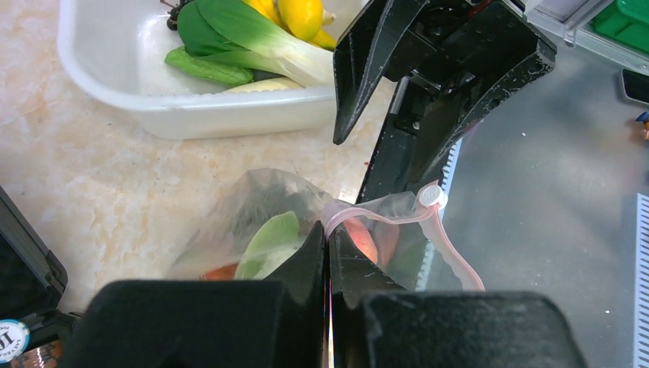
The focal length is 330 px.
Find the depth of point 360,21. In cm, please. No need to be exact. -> 23 cm
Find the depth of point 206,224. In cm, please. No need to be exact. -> 44 cm
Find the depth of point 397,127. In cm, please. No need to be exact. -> 54 cm
